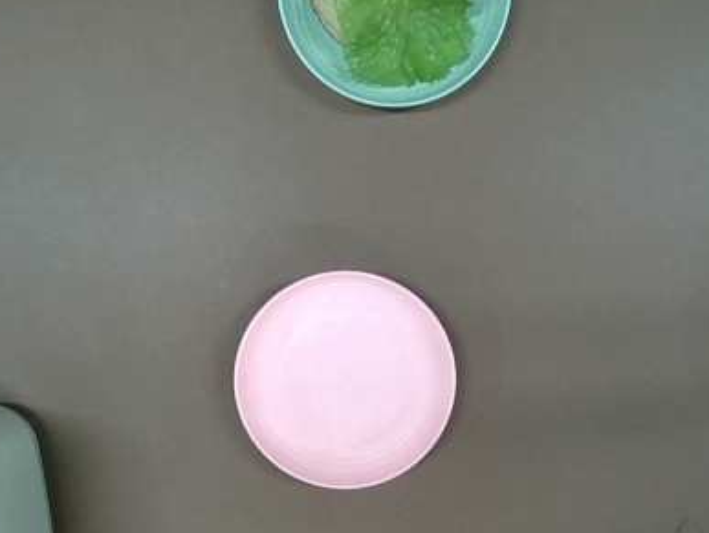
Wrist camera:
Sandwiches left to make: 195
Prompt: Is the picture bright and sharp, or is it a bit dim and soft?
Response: A bit dim and soft

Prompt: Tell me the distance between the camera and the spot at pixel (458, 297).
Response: 654 millimetres

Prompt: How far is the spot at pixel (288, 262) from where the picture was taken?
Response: 654 millimetres

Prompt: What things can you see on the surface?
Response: There is a pink plate, a teal-green plate with a leafy green piece and something pale on it, and part of a grey-green object at the left edge.

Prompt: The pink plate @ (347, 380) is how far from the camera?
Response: 654 millimetres

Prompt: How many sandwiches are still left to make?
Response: 195 sandwiches

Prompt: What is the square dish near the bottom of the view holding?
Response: The dish near the bottom is round, not square, and it is empty.

